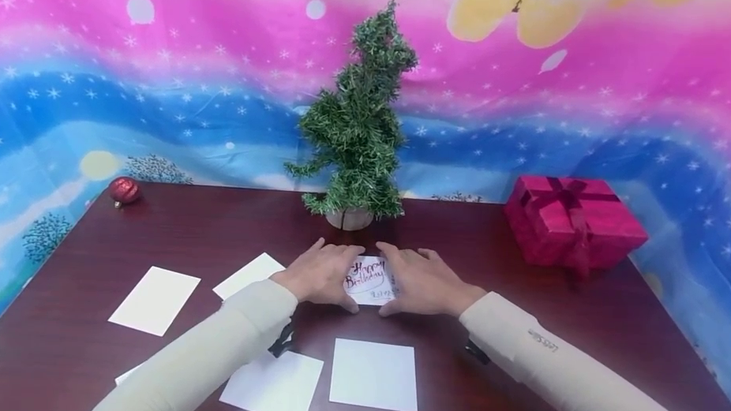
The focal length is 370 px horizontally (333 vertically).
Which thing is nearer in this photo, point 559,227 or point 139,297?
point 139,297

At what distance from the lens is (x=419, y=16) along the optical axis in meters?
0.535

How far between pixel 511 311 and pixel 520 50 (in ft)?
1.271

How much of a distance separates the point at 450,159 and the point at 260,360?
510 millimetres

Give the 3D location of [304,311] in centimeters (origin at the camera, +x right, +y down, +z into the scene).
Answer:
(-9.2, 17.7, 55.4)

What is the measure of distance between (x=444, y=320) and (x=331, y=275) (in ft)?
0.659

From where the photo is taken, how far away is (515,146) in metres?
0.720

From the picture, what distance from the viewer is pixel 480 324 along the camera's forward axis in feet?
1.479

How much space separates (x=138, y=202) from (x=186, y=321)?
1.038ft

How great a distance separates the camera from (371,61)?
475mm

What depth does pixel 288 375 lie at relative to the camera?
0.480 meters

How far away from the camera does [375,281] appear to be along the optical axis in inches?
23.08

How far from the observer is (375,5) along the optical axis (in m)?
0.524

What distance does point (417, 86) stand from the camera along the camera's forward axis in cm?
59.7

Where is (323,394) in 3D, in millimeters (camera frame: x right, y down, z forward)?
(-54, 268, 473)

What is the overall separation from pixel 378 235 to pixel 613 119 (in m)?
0.434

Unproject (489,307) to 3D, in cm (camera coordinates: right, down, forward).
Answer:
(14.2, 13.2, 45.4)

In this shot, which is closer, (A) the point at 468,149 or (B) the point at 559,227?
(B) the point at 559,227

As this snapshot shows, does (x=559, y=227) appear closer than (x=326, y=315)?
No

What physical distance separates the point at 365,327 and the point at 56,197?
1.882ft

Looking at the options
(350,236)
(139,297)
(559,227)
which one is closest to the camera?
(139,297)

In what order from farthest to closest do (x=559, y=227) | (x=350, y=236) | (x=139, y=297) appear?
(x=350, y=236), (x=559, y=227), (x=139, y=297)

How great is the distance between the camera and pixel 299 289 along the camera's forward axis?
0.458 meters
